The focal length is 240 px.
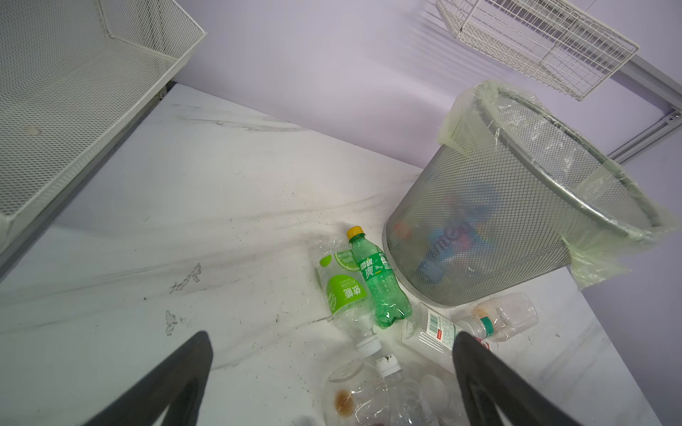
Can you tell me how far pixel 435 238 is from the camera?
373mm

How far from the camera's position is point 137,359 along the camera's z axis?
26.7cm

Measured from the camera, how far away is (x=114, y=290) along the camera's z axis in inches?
11.61

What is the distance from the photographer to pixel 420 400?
0.335 meters

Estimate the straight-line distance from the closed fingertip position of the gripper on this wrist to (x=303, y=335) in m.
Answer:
0.275

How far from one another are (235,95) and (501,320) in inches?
28.52

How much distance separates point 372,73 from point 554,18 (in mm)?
344

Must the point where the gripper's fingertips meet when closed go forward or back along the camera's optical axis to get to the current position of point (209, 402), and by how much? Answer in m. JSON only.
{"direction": "forward", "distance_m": 0.174}

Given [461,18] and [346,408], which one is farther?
[461,18]

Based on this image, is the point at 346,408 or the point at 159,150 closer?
the point at 346,408

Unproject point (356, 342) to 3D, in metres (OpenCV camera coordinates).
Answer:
(0.032, 0.185, 0.359)

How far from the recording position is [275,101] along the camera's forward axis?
0.601 m

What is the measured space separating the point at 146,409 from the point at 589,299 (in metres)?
1.019

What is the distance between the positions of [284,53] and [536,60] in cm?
54.1

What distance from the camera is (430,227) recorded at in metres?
0.377

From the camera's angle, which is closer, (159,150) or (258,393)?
(258,393)

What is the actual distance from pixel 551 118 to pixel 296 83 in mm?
499

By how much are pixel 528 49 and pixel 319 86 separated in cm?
44.6

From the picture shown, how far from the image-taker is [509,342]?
18.36 inches

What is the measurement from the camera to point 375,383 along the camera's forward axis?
0.337m

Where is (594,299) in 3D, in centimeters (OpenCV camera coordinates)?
(73.7, 23.8, 68.0)

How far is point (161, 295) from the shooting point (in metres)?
0.308

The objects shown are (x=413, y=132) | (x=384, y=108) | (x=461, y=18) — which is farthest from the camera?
(x=413, y=132)

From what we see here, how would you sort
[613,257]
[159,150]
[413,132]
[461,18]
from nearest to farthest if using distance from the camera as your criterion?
[613,257]
[159,150]
[461,18]
[413,132]

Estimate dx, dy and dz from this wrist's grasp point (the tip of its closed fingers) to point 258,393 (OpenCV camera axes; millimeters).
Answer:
(-90, 154, 193)

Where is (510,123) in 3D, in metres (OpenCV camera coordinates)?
(0.284, -0.131, 0.387)

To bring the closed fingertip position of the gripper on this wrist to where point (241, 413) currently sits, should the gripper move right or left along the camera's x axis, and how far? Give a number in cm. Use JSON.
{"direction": "left", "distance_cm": 10.5}
